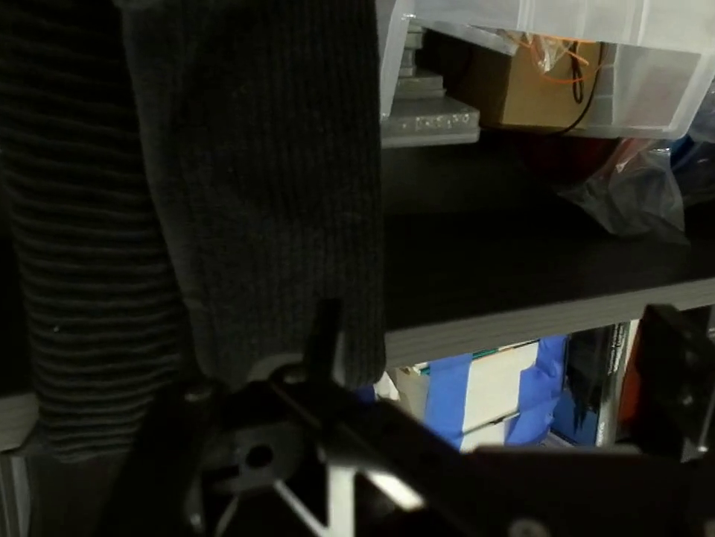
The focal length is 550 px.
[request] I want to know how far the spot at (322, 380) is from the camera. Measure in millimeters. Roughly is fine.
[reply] Roughly 115mm
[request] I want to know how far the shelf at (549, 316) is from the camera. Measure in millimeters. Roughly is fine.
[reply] Roughly 362mm
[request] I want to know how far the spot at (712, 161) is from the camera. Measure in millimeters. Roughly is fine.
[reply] Roughly 592mm
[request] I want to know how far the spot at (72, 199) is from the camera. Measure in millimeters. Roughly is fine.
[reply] Roughly 205mm
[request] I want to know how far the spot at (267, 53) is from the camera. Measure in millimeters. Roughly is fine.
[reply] Roughly 198mm
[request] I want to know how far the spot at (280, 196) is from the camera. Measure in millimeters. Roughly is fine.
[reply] Roughly 227mm
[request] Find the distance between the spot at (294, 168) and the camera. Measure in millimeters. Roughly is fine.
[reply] Roughly 225mm
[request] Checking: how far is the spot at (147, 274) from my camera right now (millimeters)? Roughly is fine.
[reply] Roughly 228mm
